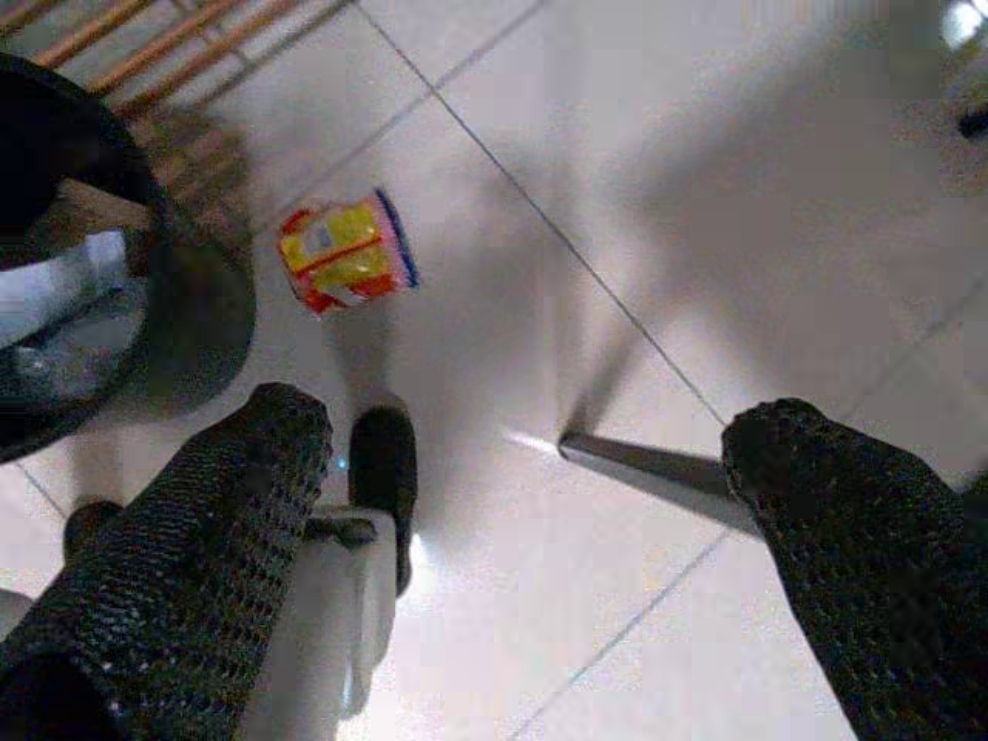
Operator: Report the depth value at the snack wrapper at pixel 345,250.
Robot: It's 0.595 m away.
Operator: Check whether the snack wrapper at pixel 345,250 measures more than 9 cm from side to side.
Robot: yes
